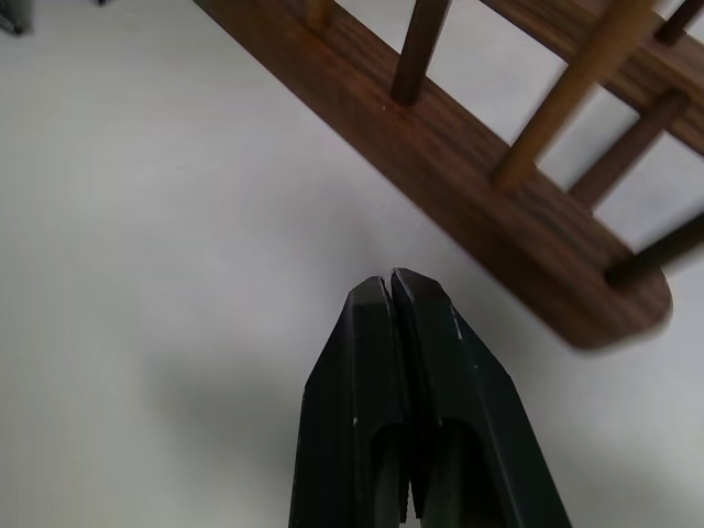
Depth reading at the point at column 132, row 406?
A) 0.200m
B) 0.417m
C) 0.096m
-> C) 0.096m
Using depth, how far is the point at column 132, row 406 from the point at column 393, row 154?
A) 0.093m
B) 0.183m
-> A) 0.093m
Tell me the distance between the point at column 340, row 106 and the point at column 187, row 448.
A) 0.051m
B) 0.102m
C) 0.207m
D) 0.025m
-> B) 0.102m
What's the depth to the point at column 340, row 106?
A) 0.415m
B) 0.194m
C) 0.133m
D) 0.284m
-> C) 0.133m
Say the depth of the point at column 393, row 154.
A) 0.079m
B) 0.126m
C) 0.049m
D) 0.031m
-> B) 0.126m
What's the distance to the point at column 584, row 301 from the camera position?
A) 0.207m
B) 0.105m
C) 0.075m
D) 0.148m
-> B) 0.105m
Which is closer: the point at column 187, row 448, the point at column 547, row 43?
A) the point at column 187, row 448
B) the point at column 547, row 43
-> A) the point at column 187, row 448
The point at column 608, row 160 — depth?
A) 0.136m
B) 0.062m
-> A) 0.136m
